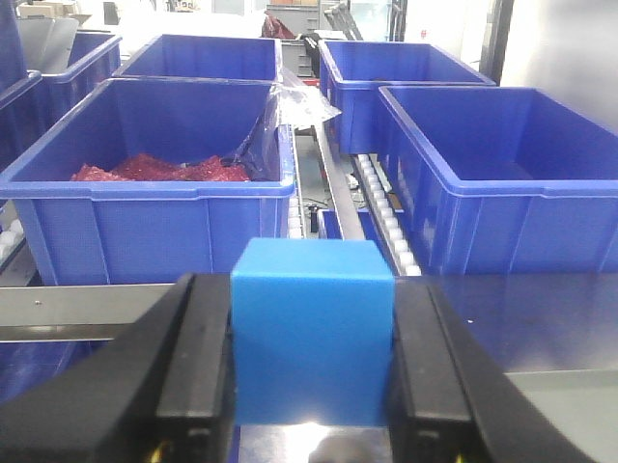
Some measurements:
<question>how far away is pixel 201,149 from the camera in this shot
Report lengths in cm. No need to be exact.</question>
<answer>Depth: 102 cm.</answer>
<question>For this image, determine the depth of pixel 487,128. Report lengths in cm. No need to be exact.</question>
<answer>Somewhere near 105 cm.</answer>
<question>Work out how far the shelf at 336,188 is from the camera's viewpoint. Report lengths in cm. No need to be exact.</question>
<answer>I'd estimate 90 cm.</answer>
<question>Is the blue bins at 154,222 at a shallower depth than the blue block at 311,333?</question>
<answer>Nope</answer>
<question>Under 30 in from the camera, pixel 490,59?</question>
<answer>Nope</answer>
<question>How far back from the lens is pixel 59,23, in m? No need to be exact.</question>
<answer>Somewhere near 1.09 m.</answer>
